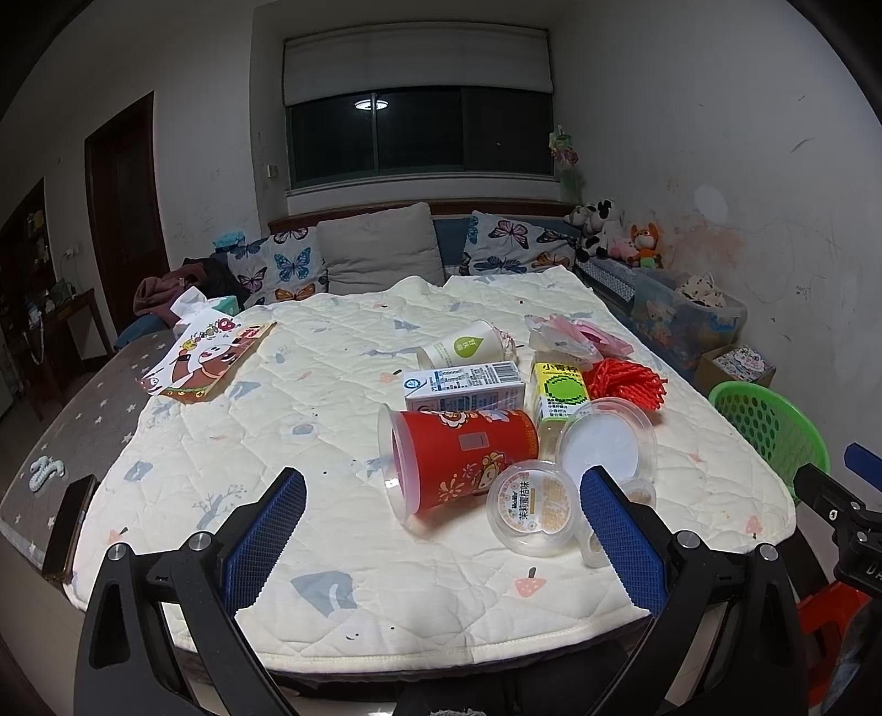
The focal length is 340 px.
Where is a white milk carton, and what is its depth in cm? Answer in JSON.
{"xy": [463, 386], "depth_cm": 29.2}
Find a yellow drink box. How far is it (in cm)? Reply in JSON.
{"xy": [557, 394], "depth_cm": 30.4}
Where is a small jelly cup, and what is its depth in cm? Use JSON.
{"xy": [532, 504], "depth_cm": 22.7}
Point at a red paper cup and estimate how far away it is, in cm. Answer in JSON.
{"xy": [469, 457], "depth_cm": 22.9}
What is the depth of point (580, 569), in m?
0.197
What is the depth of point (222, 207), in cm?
156.7
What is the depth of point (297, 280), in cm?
158.6
